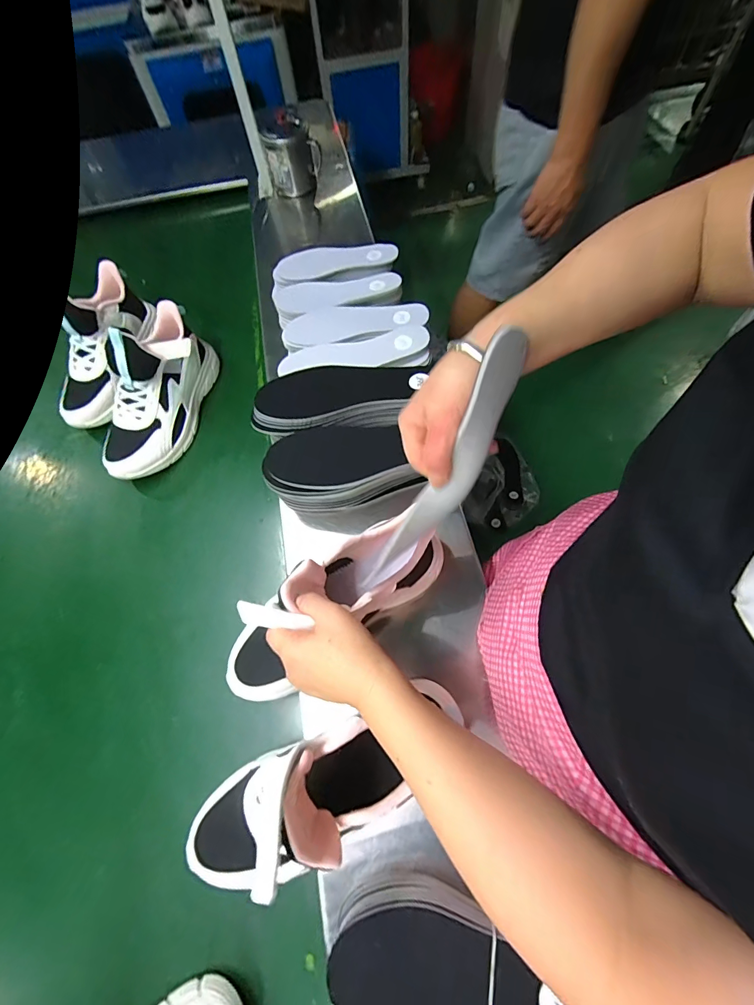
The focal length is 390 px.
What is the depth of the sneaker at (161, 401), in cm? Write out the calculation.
Edge pixels: (163, 299), (158, 473)
Actual size parallel to the image plane ≈ 25.9 cm
Size in the image = √((163 − 158)² + (473 − 299)²) = 174 px
Depth = focal length × actual size / size in the image = 390 × 25.9 / 174 = 58.1 cm
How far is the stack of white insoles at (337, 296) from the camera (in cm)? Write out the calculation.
Edge pixels: (275, 308), (402, 280)
Actual size parallel to the image plane ≈ 21.7 cm
Size in the image = √((402 − 275)² + (308 − 280)²) = 130 px
Depth = focal length × actual size / size in the image = 390 × 21.7 / 130 = 65.1 cm
